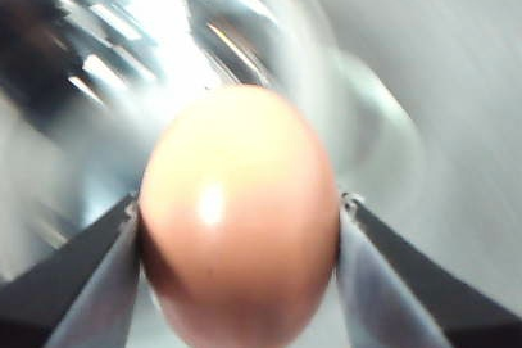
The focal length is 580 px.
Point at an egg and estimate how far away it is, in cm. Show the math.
Location: (240, 195)
Edge pixels: (141, 227), (337, 220)
Apparent span = √((337 - 141)² + (227 - 220)²) = 196 px
Actual span ≈ 3.9 cm
Distance = focal length · actual span / apparent span = 580 · 3.9 / 196 = 11.5 cm
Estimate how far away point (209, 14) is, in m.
0.312
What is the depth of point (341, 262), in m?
0.120
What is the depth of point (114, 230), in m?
0.107
